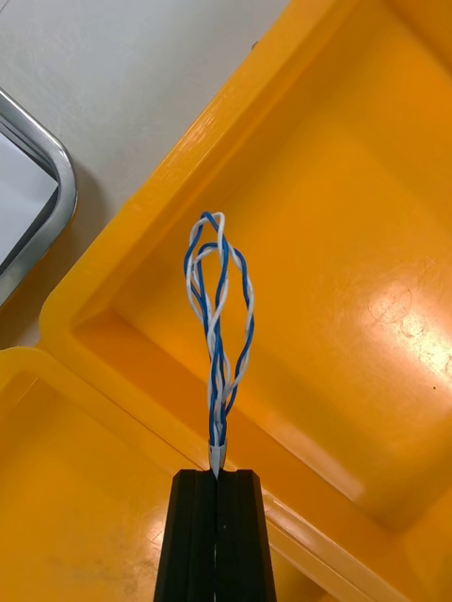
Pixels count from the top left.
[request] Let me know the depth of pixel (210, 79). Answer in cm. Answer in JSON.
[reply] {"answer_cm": 23.8}
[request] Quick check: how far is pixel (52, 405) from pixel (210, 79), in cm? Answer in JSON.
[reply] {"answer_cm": 25.4}
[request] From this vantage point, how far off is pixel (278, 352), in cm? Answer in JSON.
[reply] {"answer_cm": 27.1}
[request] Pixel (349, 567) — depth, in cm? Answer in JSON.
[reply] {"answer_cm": 23.1}
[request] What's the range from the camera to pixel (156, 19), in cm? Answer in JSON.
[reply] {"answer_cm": 23.0}
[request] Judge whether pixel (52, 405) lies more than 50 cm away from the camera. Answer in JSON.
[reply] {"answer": false}
